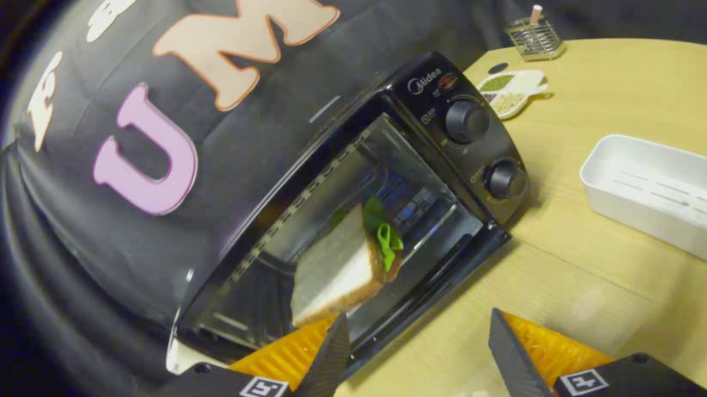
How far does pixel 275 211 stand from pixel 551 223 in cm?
23.9

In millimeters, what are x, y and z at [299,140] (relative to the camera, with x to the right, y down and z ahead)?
(-129, -151, 638)

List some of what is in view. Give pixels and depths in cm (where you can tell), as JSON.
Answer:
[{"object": "white rectangular plastic tub", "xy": [667, 195]}, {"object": "black toaster oven", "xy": [465, 134], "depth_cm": 18.4}, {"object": "wire holder", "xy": [535, 38]}, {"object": "wooden table", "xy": [637, 298], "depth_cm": 11.5}]

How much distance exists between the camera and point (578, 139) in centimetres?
25.0

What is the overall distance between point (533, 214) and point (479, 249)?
76 mm

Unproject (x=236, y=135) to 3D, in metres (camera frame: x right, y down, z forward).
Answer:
(-0.273, -0.161, 0.594)

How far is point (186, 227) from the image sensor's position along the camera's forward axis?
0.641m

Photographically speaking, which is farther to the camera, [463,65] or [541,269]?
[463,65]

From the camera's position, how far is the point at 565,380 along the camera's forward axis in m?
0.049

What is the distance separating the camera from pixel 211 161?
0.600m

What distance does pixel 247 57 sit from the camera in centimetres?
52.4

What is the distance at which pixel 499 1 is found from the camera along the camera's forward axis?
1.939 feet

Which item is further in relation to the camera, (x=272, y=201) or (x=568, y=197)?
(x=568, y=197)

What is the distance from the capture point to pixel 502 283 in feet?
0.710

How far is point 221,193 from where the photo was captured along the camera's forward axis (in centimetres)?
63.6

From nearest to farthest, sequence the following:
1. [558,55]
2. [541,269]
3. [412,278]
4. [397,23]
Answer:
[541,269] < [412,278] < [558,55] < [397,23]

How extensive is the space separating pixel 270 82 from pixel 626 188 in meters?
0.656

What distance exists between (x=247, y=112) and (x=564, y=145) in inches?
23.76
